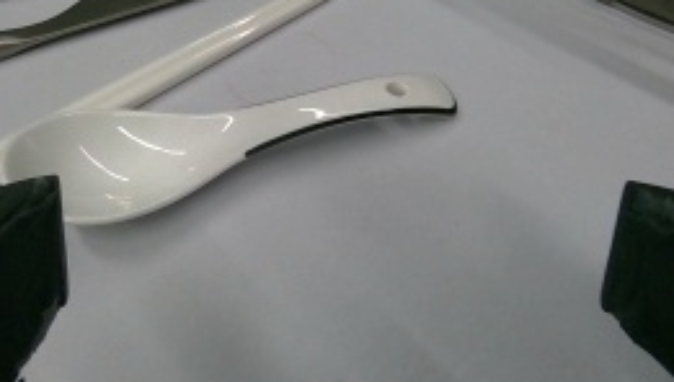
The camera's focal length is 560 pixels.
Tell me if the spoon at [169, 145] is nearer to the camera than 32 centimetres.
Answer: Yes.
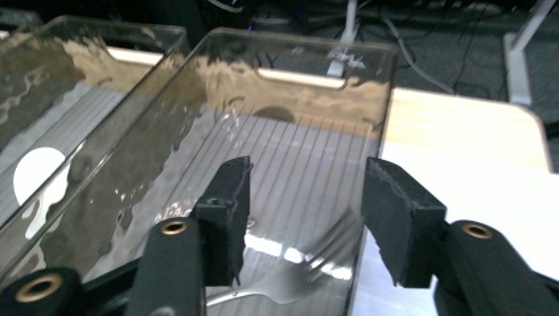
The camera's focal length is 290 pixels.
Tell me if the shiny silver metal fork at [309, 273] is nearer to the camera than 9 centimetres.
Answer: No.
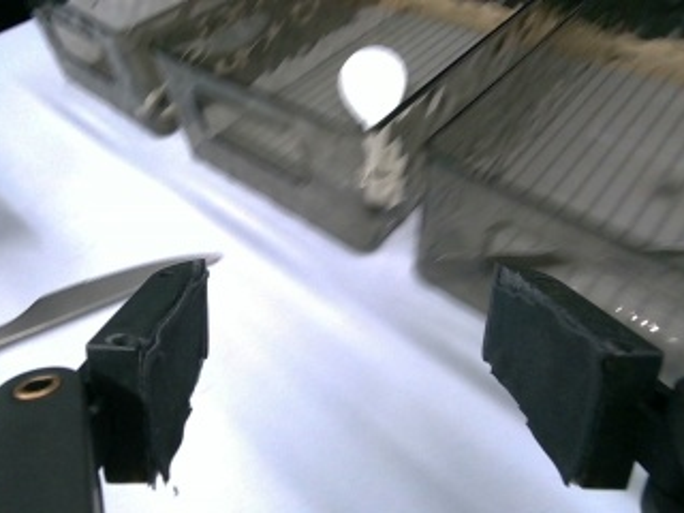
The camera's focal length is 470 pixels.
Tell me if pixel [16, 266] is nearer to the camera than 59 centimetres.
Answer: Yes.
